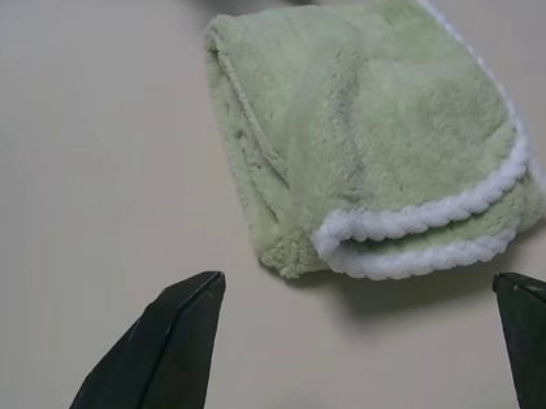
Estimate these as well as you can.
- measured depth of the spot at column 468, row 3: 37.0 cm
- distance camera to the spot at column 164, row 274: 21.7 cm
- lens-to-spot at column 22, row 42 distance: 31.9 cm
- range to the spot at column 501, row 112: 21.8 cm
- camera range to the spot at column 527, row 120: 29.0 cm
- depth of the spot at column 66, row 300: 20.9 cm
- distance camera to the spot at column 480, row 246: 19.4 cm
